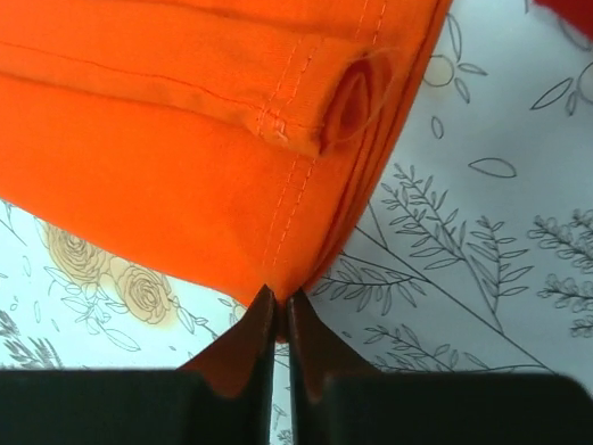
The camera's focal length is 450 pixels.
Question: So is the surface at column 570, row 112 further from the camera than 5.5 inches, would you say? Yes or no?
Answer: no

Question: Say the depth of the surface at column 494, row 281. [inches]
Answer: 4.9

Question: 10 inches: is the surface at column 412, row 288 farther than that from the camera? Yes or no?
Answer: no

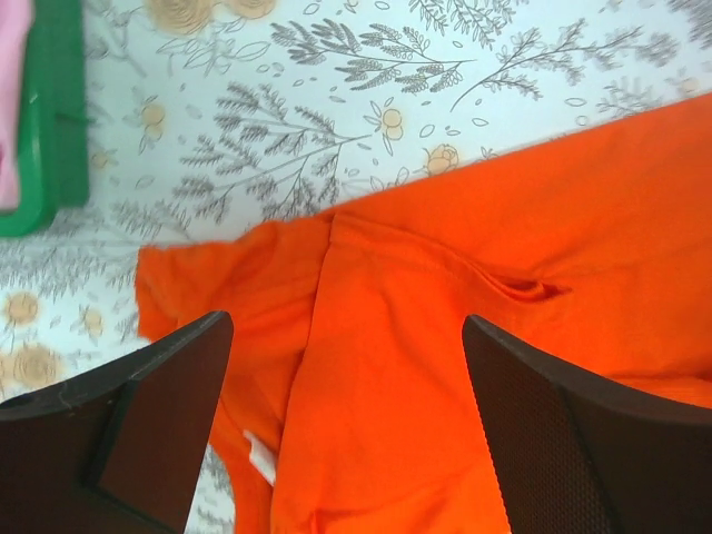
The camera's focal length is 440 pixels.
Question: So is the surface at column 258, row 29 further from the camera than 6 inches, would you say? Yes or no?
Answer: yes

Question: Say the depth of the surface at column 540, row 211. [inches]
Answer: 9.8

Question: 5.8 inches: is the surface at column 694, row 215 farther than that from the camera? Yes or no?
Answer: yes

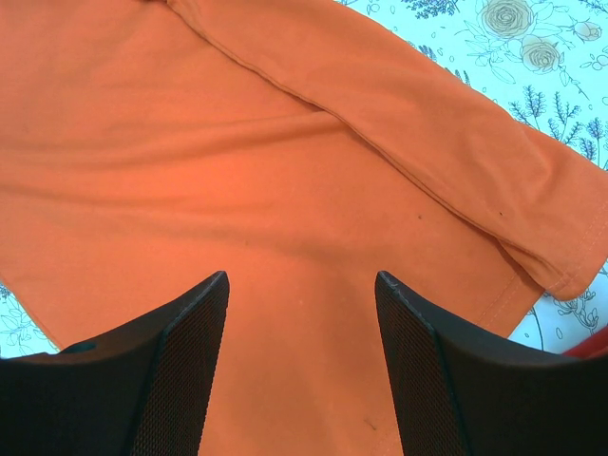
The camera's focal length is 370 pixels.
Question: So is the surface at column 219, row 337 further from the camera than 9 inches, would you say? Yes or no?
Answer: no

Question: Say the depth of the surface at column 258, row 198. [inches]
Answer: 10.7

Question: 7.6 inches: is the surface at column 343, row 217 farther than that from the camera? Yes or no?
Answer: yes

